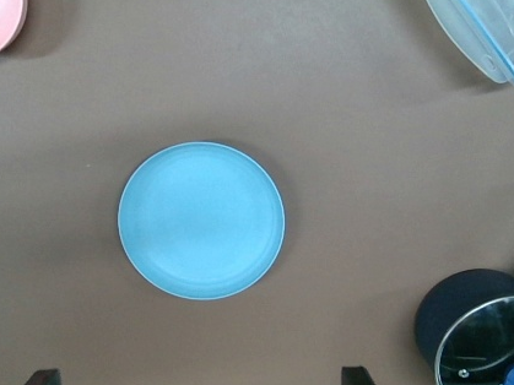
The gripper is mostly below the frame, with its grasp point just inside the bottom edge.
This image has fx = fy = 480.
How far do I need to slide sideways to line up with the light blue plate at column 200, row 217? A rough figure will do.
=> left 28 millimetres
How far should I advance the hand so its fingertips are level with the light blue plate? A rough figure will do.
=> 428 millimetres
